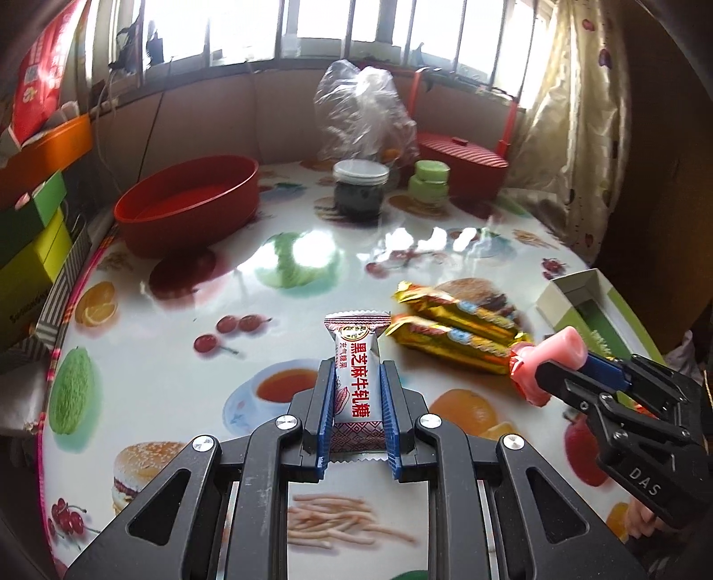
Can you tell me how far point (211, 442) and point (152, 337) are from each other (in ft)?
0.603

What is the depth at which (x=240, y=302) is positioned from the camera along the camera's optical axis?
23.2 cm

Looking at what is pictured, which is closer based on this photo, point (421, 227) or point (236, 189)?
point (236, 189)

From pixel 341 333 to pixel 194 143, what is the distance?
522mm

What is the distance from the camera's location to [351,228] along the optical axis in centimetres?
32.6

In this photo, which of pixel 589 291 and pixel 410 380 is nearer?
pixel 410 380

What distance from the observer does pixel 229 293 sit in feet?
0.775

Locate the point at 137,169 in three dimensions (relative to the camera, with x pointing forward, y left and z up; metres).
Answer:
(0.372, 0.435, 0.260)

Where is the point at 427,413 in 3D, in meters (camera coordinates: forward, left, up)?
(0.087, -0.025, -0.039)

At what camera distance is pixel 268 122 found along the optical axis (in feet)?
1.435

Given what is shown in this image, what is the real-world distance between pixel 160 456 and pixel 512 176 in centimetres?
94.4

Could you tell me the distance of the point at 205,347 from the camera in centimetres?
19.6

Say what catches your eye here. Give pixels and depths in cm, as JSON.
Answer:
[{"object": "nougat", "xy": [354, 379], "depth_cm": 11.0}, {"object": "table", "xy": [178, 338], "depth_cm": 19.6}]

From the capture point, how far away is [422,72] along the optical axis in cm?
36.0

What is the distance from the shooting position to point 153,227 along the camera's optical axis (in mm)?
230

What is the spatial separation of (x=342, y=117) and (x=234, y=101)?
22.6cm

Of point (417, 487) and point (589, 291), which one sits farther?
point (589, 291)

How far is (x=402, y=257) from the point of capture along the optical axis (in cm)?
29.5
